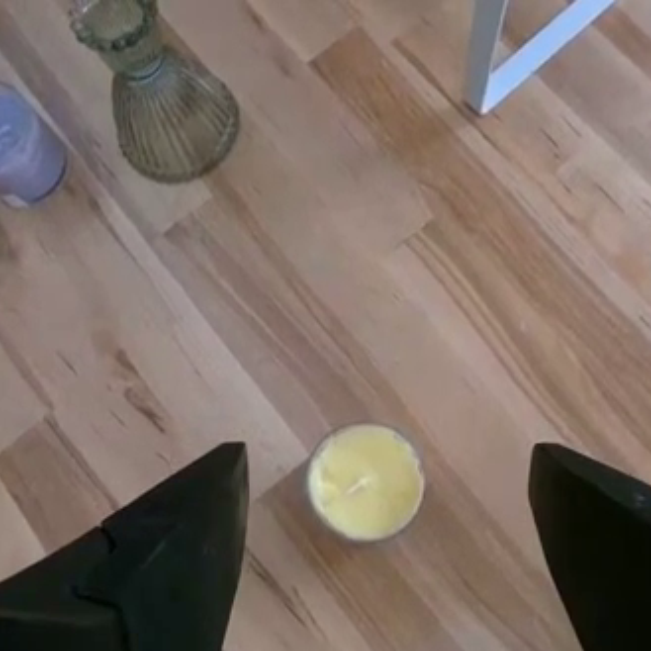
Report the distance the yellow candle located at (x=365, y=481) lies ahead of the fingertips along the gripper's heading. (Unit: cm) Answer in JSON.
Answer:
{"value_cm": 14.5}
